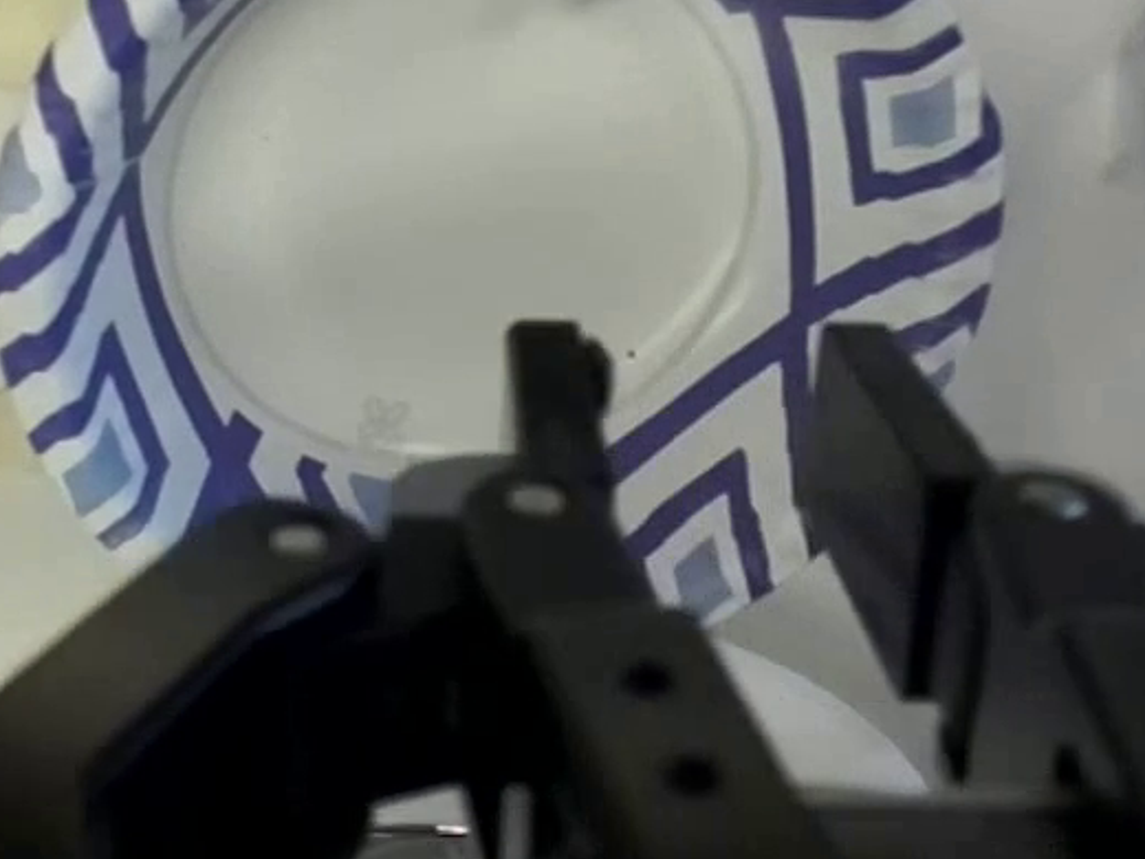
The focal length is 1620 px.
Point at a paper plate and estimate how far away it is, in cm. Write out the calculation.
Location: (386, 142)
Edges: (16, 128), (997, 234)
Size in pixels = √((997 − 16)² + (234 − 128)²) = 987 px
True size ≈ 14.4 cm
Depth = focal length × true size / size in pixels = 1620 × 14.4 / 987 = 23.6 cm
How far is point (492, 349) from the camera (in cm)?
28.3
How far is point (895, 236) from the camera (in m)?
0.250
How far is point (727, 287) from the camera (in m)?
0.280
